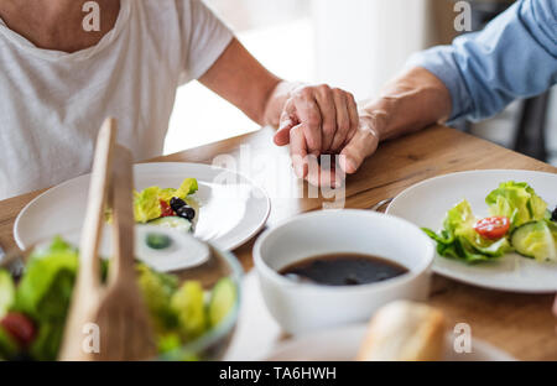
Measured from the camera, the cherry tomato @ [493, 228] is 93.4 cm away.
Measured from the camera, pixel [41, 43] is 129.4 cm away.
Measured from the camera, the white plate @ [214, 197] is 110.3 cm away.
